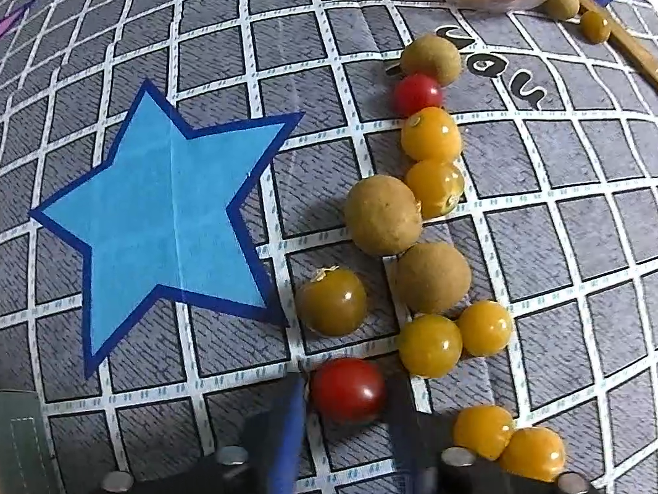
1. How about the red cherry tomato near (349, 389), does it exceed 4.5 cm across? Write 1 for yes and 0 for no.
0
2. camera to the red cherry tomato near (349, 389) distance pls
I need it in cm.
Close to 11.0 cm.
